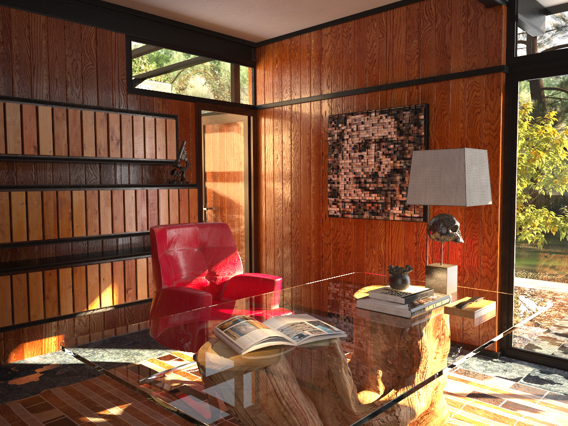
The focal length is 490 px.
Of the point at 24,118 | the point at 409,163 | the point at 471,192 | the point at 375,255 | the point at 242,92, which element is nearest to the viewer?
the point at 471,192

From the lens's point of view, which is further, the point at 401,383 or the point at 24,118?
the point at 24,118

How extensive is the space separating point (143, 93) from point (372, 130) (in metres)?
1.87

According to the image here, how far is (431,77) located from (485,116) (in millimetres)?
500

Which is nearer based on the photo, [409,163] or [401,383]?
[401,383]

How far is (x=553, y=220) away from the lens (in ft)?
10.4

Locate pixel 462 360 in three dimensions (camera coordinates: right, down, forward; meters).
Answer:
(0.58, 0.48, 1.61)

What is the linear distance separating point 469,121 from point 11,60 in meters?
3.13

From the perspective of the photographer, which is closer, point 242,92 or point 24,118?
point 24,118

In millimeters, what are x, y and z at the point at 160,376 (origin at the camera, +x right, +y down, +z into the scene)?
(-369, 486, 1465)

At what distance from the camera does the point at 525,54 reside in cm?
323

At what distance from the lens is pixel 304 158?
14.7ft

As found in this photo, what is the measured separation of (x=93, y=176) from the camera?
3710 millimetres

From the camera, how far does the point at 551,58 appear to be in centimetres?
311

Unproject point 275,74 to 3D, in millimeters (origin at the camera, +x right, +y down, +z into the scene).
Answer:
(-77, -1323, 4683)

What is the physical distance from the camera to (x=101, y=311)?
348 centimetres

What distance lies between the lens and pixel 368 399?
130cm

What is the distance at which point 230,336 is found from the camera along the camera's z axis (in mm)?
1770

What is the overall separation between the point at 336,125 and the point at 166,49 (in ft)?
5.14

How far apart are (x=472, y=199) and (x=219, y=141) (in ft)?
10.7

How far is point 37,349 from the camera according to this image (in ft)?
11.4

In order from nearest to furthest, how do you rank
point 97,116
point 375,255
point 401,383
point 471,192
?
1. point 401,383
2. point 471,192
3. point 97,116
4. point 375,255

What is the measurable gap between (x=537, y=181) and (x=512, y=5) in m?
1.17
